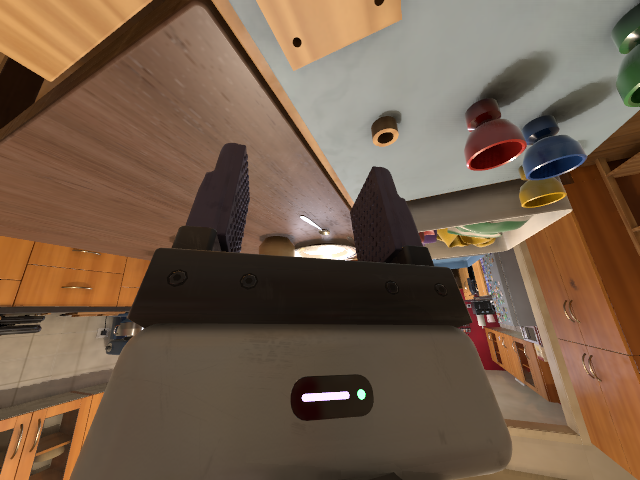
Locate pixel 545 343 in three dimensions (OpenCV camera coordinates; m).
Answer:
(2.233, 1.025, 2.230)

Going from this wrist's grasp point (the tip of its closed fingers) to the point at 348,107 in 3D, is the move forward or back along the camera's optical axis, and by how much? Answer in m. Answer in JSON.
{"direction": "forward", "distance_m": 0.096}

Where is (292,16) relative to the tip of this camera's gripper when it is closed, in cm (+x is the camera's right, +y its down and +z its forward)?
(-0.9, -9.9, 0.4)

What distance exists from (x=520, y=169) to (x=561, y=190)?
0.058m

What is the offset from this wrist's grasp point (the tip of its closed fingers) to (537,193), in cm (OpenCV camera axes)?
(29.9, -3.1, 17.5)

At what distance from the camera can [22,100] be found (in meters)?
0.556

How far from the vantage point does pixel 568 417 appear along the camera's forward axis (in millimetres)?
2047

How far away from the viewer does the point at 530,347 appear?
315.3cm

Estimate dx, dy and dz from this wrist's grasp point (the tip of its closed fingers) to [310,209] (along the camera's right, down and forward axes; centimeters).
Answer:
(-1.3, -3.3, 34.7)

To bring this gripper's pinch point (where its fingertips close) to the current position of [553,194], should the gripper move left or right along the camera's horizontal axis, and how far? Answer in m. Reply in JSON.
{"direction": "right", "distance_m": 0.338}

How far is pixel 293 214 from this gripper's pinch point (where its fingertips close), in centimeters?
37.2

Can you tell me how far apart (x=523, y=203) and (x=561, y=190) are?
0.128 ft

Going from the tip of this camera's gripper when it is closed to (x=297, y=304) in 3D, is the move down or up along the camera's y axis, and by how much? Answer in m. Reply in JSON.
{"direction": "down", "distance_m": 0.049}

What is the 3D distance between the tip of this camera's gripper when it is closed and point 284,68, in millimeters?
125

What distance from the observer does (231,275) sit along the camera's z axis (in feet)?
0.203

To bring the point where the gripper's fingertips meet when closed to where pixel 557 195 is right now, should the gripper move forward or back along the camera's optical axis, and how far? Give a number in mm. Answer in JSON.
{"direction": "forward", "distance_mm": 186}

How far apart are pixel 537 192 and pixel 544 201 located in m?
0.043

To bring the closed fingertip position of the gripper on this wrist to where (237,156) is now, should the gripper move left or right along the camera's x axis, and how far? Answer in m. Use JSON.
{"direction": "left", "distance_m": 0.029}

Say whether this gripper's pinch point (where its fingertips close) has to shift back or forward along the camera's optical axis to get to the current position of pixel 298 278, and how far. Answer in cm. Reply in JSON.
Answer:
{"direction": "back", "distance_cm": 6.2}

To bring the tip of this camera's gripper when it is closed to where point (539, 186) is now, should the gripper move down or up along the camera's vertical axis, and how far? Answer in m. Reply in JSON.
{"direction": "up", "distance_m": 0.040}
